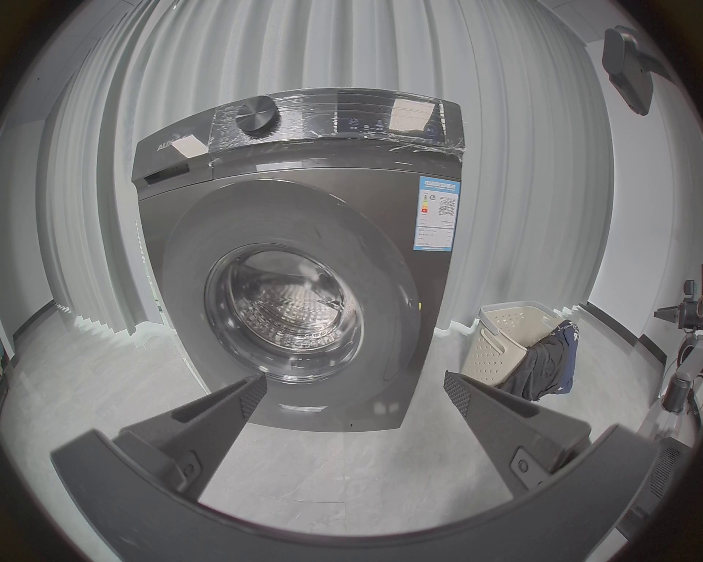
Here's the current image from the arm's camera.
<question>Which one is closer to the lens, point (x=415, y=329) or point (x=485, y=181), in this image?</question>
<answer>point (x=415, y=329)</answer>
<question>checking depth order, point (x=350, y=381) or point (x=255, y=251) nearer the camera?</question>
<answer>point (x=255, y=251)</answer>
<question>From where this photo was taken, how far away is point (x=423, y=422), in mm? A rough figure will do. Leave out the unit.</question>
<answer>549</answer>
<question>Camera-wise, point (x=207, y=264) or point (x=289, y=213), which is closer?</question>
<answer>point (x=289, y=213)</answer>
